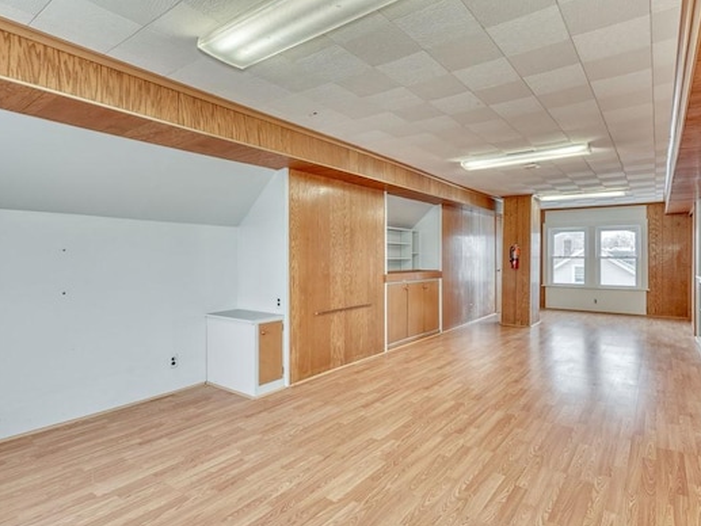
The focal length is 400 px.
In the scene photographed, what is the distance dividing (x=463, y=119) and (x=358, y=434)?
9.37ft

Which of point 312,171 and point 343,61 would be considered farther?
point 312,171

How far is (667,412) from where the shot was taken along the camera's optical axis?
3.42 meters

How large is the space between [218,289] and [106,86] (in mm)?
2548

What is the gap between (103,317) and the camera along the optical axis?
378 centimetres

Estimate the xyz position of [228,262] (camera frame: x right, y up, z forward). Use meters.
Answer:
(-1.42, 0.01, 4.81)

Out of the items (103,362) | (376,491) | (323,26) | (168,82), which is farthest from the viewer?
(103,362)

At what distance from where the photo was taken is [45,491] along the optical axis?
8.26ft

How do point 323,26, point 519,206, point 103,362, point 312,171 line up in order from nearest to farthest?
point 323,26
point 103,362
point 312,171
point 519,206

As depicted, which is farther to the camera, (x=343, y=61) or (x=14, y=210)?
(x=14, y=210)

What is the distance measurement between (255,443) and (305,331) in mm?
1596

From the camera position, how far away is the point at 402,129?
12.9 feet

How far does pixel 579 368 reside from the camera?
4.87m

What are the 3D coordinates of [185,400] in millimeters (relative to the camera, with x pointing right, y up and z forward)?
(-1604, -1341, 4025)

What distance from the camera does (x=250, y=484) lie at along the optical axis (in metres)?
2.52

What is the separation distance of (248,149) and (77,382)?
98.5 inches

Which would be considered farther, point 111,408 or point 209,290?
point 209,290

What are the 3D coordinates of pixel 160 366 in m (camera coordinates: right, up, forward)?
(-1.91, -1.05, 4.17)

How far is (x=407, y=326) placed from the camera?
6.34 m

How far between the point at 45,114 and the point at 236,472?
262 centimetres

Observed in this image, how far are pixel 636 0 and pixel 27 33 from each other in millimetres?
3212

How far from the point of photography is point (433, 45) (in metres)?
2.38

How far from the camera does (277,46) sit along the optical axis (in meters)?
2.22
